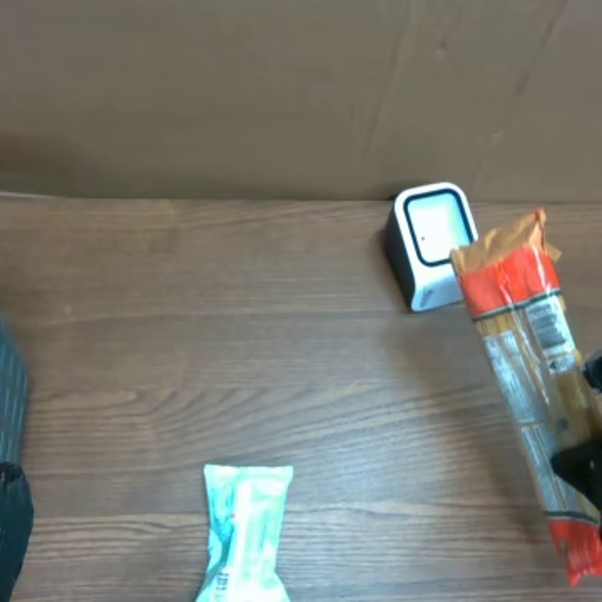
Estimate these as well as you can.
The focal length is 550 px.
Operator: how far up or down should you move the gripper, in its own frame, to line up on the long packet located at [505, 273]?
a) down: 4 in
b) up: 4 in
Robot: a
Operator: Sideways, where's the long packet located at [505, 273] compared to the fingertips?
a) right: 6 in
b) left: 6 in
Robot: a
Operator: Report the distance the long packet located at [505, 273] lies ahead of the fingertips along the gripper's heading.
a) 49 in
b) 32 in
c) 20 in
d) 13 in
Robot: d
